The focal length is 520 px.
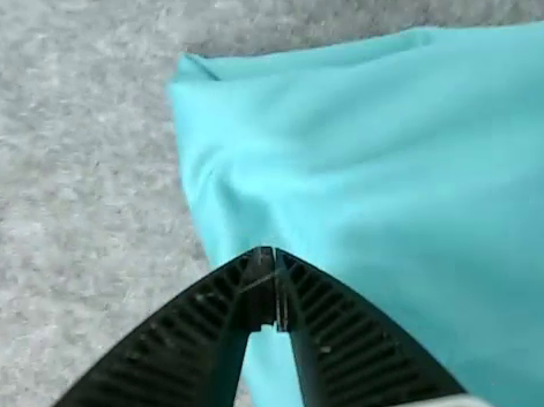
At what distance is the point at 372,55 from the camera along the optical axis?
15.5 cm

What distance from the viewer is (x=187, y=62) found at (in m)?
0.163

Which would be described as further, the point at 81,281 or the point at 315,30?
the point at 81,281

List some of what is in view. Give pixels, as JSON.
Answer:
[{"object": "teal shirt", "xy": [457, 195]}]

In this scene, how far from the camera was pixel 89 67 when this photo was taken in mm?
167

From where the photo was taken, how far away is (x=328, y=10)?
154 mm

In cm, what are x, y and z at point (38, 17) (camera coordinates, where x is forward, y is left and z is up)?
(16.1, 7.1, 5.7)

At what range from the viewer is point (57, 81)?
0.554 ft

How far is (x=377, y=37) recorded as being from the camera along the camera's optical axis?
0.511ft

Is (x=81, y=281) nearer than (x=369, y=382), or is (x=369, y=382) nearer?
(x=369, y=382)

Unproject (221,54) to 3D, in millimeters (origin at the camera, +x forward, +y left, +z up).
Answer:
(162, 16, 46)

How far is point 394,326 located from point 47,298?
5.59 inches

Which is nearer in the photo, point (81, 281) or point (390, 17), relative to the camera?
point (390, 17)

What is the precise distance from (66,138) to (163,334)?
0.103 metres

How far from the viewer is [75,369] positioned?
20.0cm

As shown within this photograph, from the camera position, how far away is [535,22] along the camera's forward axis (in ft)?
0.505

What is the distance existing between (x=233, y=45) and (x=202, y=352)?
0.326 ft

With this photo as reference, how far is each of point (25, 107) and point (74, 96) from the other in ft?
0.053
